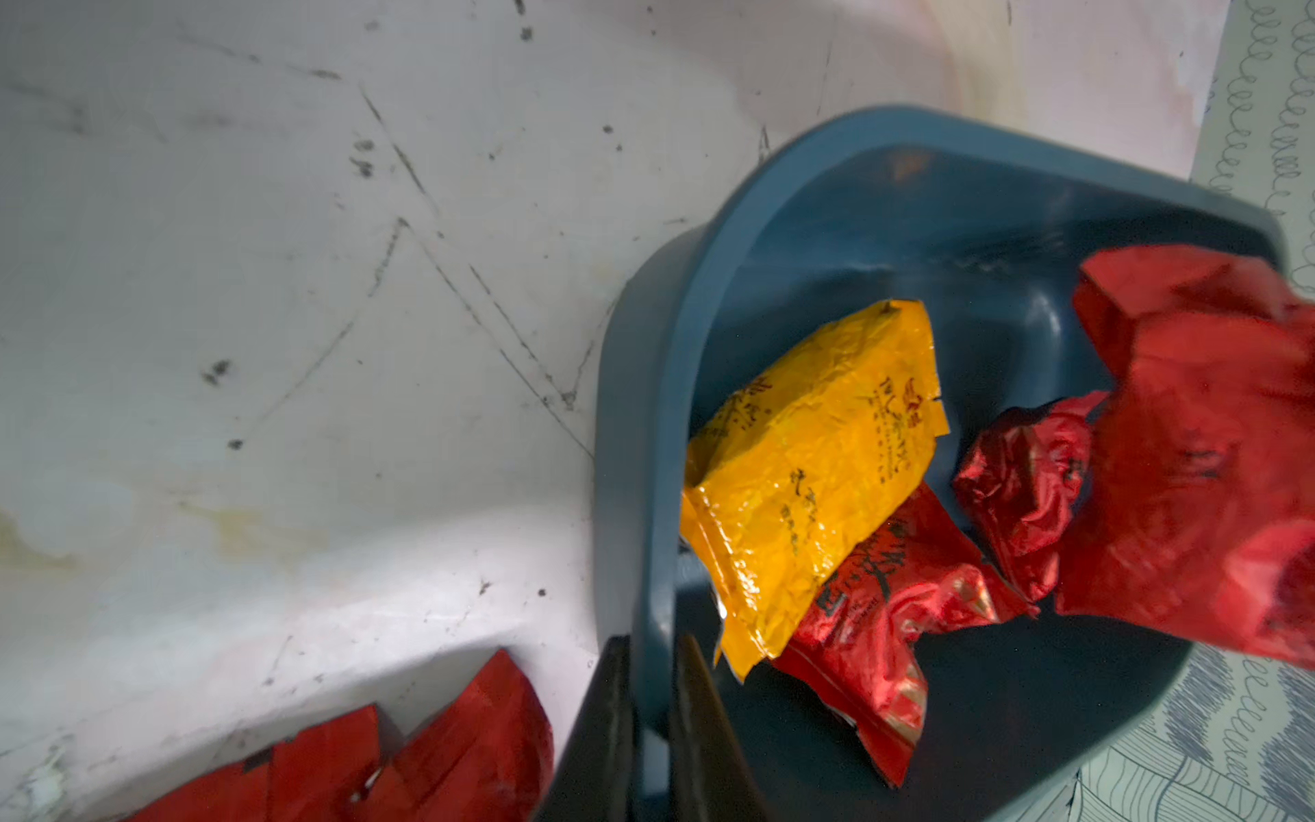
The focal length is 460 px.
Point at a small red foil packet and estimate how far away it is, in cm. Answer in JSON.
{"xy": [915, 583], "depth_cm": 14.1}
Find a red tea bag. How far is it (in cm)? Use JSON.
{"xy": [1189, 540], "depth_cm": 11.8}
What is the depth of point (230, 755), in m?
0.100
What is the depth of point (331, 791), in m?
0.099
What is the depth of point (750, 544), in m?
0.113
